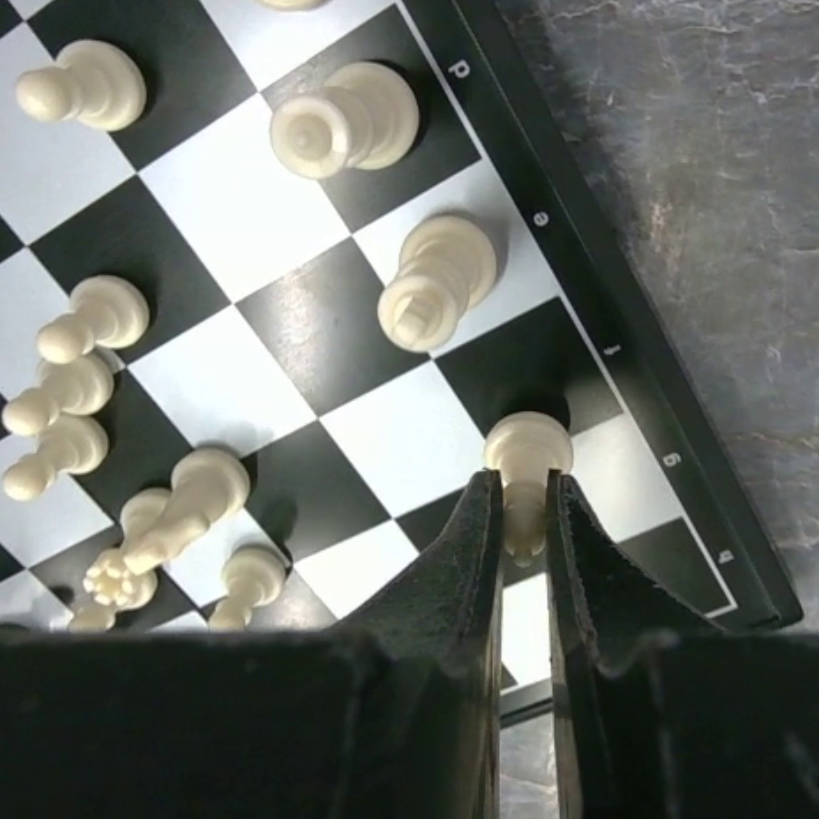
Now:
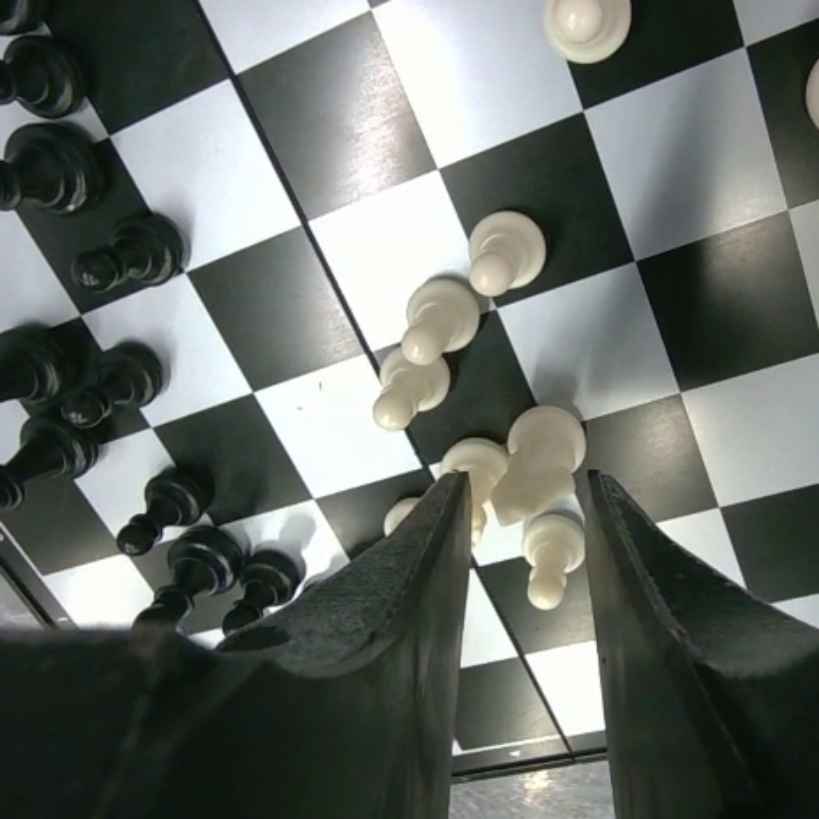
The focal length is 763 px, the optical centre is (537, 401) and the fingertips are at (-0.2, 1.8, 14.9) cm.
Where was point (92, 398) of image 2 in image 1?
out of view
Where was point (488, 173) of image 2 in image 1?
[74, 243]
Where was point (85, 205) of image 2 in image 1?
out of view
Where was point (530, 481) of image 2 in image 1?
[176, 525]
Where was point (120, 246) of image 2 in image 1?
out of view
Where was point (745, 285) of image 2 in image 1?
[340, 310]
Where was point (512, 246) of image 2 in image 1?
[97, 309]
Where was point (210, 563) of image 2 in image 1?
out of view
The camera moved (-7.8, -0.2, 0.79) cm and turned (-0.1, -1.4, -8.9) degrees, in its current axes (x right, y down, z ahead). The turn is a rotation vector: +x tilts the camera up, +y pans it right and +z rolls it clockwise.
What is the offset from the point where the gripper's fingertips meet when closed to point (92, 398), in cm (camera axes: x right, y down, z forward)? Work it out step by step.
Same point in image 1: out of view, so can't triangulate
Estimated depth ≈ 16.7 cm
Right of the camera = (x - centre x) × depth / focal length = (92 - 537) × 16.7 / 763 = -9.7 cm
Down from the camera = (y - centre y) × depth / focal length = (398 - 401) × 16.7 / 763 = -0.1 cm
Offset = (right, down, depth) - fingertips = (-9.7, -0.1, 16.7) - (-0.2, 1.8, 14.9) = (-9.5, -1.9, 1.8) cm
Between the fingers? no
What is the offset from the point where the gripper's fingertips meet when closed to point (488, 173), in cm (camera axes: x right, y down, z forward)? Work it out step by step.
Same point in image 1: (74, 243)
Lens distortion: small
Without the rotation = (74, 243) rotated by (0.1, 1.4, 8.9) degrees = (128, 176)
Shift in x = 128 - 488 = -360 px
Pixels from centre = 128 - 537 = -409 px
Depth = (focal length × move right - pixels from centre × move ahead) / shift = (763 × (-7.8) - (-409) × 0.79) / (-360) = (-5951.4 - (-323.11)) / (-360) = -5628.29 / (-360) = 15.6 cm
Right of the camera = (x - centre x) × depth / focal length = (488 - 537) × 15.6 / 763 = -1.0 cm
Down from the camera = (y - centre y) × depth / focal length = (173 - 401) × 15.6 / 763 = -4.7 cm
Offset = (right, down, depth) - fingertips = (-1.0, -4.7, 15.6) - (-0.2, 1.8, 14.9) = (-0.8, -6.5, 0.7) cm
Between the fingers? no
